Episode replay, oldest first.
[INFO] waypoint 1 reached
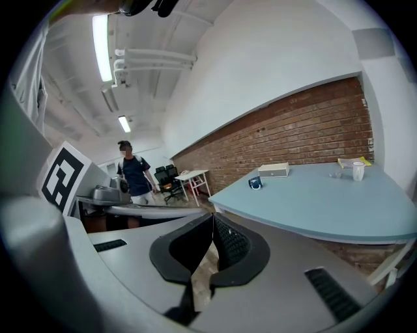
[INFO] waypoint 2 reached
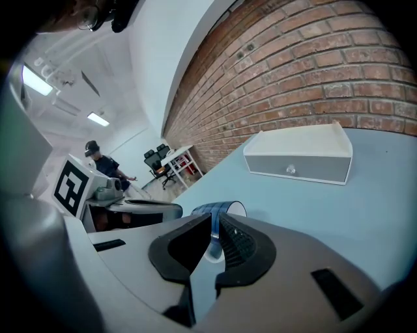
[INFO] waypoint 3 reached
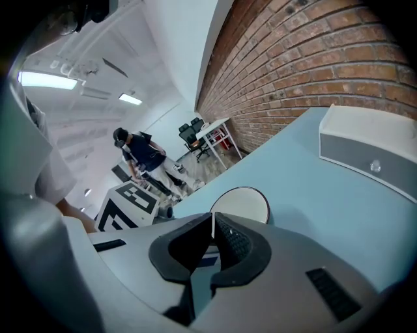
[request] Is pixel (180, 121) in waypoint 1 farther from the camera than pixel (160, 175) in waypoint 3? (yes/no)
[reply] yes
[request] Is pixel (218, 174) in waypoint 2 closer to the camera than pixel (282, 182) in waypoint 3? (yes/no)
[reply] no
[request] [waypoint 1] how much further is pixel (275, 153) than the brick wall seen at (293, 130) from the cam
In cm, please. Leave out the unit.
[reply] 22.1
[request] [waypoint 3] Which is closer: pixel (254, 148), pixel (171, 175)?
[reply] pixel (254, 148)
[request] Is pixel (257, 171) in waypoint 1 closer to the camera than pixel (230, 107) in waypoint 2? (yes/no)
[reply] no
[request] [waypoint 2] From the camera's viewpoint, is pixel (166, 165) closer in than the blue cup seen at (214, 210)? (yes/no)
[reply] no
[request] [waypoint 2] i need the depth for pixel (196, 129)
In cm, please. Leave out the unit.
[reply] 114.9
